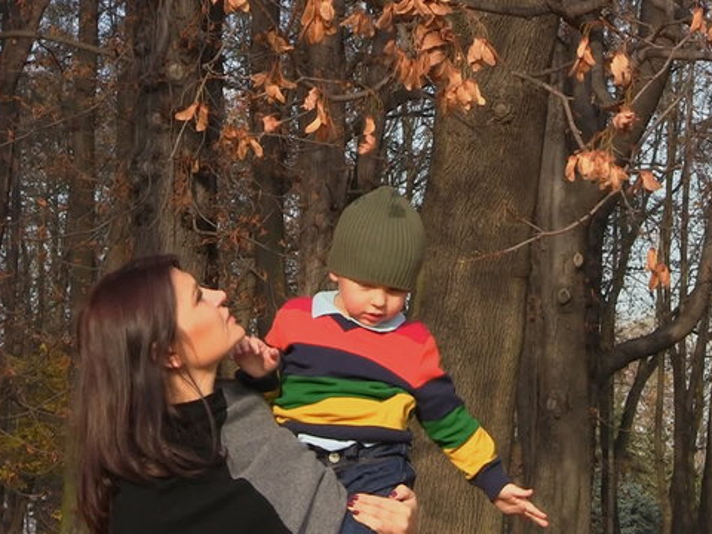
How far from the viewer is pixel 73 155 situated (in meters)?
19.6

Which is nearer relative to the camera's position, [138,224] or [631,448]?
[138,224]

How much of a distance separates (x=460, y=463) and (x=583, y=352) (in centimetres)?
902

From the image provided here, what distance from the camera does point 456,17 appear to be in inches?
317

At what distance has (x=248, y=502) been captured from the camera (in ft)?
11.1

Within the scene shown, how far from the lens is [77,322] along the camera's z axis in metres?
3.51

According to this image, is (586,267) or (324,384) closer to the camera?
(324,384)

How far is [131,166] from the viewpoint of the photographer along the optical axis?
8.81 meters

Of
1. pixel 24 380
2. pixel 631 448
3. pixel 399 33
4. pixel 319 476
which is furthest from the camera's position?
pixel 631 448

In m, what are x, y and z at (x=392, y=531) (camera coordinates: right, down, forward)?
(0.08, 0.60, 3.68)

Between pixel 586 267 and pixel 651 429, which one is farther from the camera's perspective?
pixel 651 429

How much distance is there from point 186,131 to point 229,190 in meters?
6.32

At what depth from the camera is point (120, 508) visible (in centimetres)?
334

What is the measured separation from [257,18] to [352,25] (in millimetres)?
7039

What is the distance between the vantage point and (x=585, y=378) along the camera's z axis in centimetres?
1318

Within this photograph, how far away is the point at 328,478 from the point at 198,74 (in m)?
5.13

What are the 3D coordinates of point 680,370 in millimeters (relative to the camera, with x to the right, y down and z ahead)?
(6360, 2023, 31660)

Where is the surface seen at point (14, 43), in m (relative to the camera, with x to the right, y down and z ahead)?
(-3.67, -2.40, 17.35)

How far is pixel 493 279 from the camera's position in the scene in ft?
27.5

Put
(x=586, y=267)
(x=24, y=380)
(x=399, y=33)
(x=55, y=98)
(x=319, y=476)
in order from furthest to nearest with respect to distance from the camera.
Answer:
(x=24, y=380), (x=55, y=98), (x=586, y=267), (x=399, y=33), (x=319, y=476)

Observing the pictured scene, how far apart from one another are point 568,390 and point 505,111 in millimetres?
5217

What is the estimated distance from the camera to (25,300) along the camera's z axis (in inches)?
1104

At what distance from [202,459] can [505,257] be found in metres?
5.09
